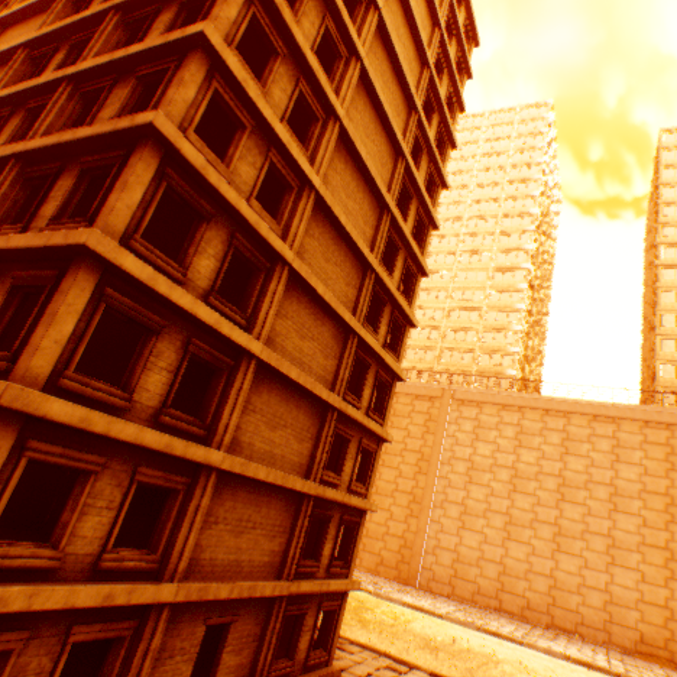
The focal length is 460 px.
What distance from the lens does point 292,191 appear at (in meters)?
14.7

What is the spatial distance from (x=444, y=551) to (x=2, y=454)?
130 feet

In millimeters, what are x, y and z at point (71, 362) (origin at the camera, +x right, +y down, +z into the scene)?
(-5006, 448, 9308)

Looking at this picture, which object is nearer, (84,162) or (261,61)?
(84,162)

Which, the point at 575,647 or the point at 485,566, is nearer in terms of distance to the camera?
the point at 575,647

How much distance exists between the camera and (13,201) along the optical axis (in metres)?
12.4

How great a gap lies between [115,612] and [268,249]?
9.52 m

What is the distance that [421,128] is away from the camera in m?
22.9

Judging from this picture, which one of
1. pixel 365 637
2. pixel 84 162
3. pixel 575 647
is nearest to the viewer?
pixel 84 162

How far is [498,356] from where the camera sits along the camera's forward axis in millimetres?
55599

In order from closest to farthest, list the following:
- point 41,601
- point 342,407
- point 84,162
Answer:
point 41,601, point 84,162, point 342,407

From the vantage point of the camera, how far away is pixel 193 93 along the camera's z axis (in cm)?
1130

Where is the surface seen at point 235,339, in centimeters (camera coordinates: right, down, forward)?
(-266, 1, 1249)

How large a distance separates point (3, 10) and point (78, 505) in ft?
83.1

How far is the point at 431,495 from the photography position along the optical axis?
42.9 m

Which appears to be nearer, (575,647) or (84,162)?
(84,162)

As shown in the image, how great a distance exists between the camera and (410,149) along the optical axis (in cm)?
2222

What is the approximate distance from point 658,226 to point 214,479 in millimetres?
60924

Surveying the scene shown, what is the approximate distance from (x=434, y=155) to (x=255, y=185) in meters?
14.4

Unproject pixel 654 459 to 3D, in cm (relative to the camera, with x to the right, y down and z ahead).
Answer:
(2609, 994, 3588)

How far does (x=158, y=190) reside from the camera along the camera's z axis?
10696 millimetres

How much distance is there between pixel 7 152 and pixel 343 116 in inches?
391

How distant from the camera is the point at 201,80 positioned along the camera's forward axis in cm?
1149
